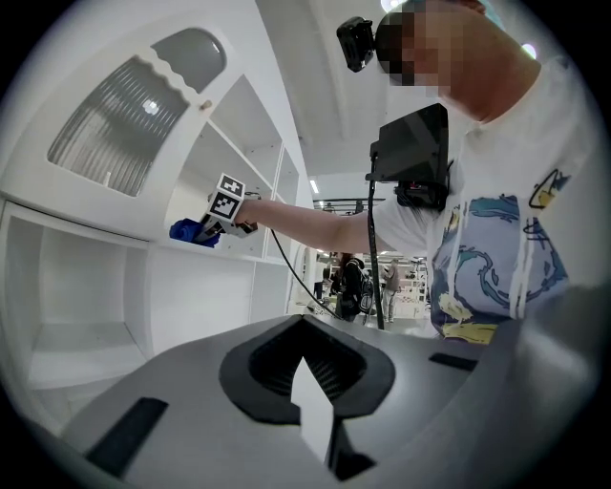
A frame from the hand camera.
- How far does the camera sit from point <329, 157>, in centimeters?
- around 472.2 cm
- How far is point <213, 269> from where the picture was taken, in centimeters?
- around 59.1 cm
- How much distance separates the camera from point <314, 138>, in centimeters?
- around 424.5 cm
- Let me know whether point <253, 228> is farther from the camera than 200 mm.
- yes
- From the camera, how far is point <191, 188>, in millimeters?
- around 467 mm
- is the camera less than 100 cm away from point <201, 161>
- yes
